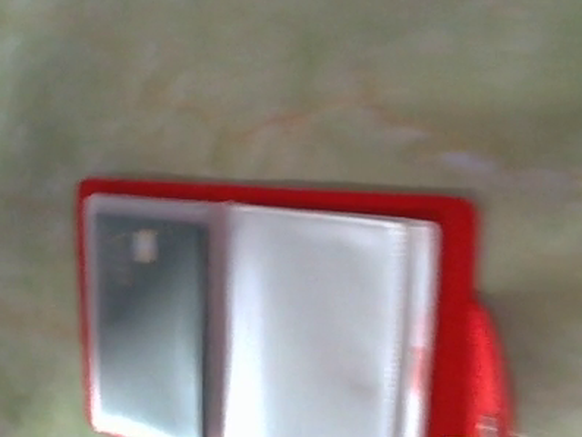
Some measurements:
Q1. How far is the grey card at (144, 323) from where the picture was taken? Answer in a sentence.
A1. The depth is 220 mm.

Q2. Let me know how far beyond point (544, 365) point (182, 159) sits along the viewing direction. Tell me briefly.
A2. Approximately 57 mm.

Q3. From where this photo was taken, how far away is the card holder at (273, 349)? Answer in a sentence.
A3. The card holder at (273, 349) sits about 189 mm away.

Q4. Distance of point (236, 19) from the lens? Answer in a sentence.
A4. That's 196 mm.

